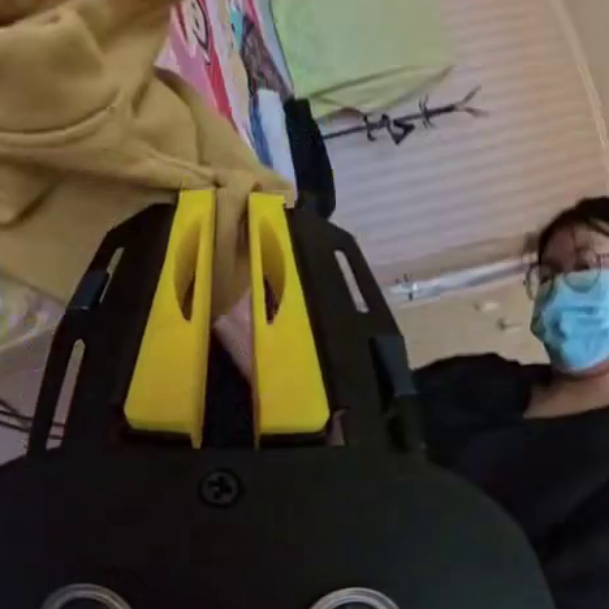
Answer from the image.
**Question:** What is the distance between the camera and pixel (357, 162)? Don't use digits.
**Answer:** two hundred seventy-three centimetres

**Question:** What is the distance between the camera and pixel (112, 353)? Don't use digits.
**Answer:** seven centimetres

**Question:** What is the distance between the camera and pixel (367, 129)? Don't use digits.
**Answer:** two hundred fifty-three centimetres

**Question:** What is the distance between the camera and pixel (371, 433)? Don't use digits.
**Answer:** seven centimetres

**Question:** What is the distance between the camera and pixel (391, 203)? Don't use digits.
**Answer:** two hundred eighty-six centimetres

